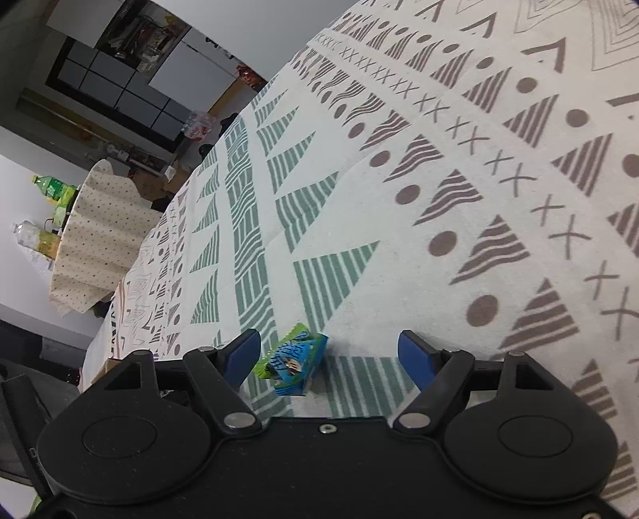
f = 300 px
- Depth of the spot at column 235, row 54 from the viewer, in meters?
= 1.077
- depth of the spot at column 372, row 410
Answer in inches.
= 6.0
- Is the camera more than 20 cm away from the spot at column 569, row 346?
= No
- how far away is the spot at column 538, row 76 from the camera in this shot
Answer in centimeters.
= 13.7
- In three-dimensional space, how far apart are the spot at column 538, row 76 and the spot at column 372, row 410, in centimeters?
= 24.6
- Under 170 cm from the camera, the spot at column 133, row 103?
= No
